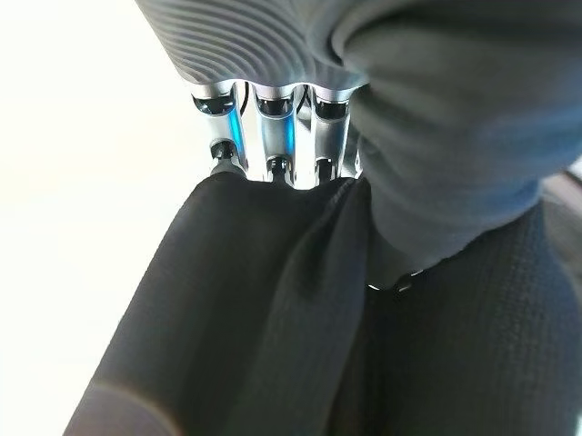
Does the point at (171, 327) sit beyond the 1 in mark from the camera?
yes
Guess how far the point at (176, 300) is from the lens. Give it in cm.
around 6.0 cm
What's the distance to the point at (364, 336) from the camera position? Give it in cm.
around 6.4 cm
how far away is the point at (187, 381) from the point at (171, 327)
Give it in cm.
around 1.1 cm
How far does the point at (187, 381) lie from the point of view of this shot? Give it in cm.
around 5.5 cm
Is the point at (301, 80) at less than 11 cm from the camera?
yes
